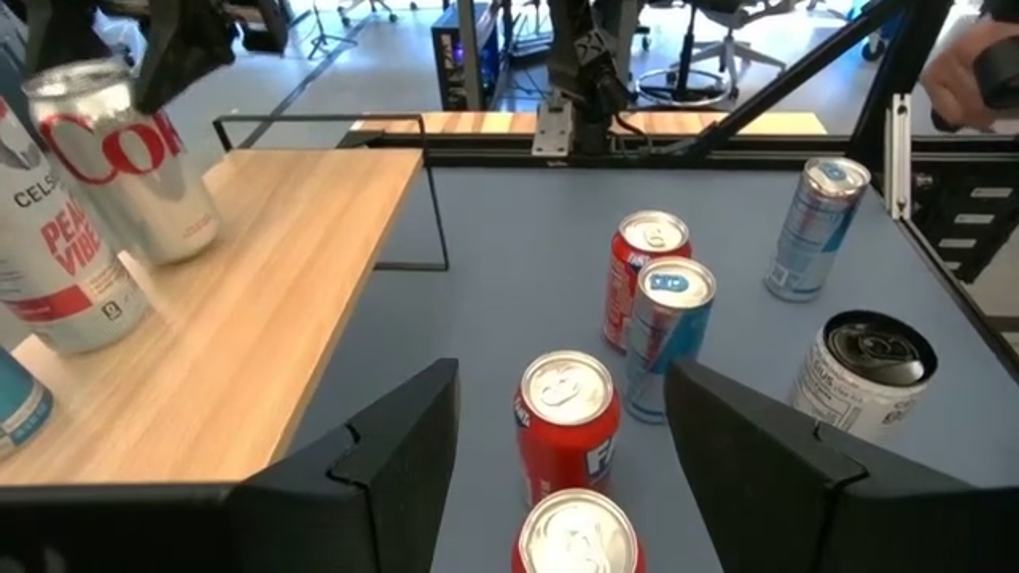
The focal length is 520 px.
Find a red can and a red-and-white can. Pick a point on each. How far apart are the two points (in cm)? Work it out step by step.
Red can: at (567, 406), depth ≈ 30.3 cm
Red-and-white can: at (118, 148), depth ≈ 30.4 cm
Difference across the image ≈ 30.8 cm
Depth difference = 30.4 - 30.3 = 0.1 cm
Distance = √(difference across the image² + depth difference²) = √(30.8² + 0.1²) = 30.8 cm
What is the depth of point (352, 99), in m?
3.068
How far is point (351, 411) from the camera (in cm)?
45.6
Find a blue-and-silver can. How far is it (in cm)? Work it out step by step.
Location: (836, 177)
Edge pixels: (781, 298), (844, 159)
Size in pixels = √((844 - 781)² + (298 - 159)²) = 153 px
Real size ≈ 14.5 cm
Distance from the camera = focal length · real size / size in pixels = 520 · 14.5 / 153 = 49.3 cm
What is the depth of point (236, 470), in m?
0.248
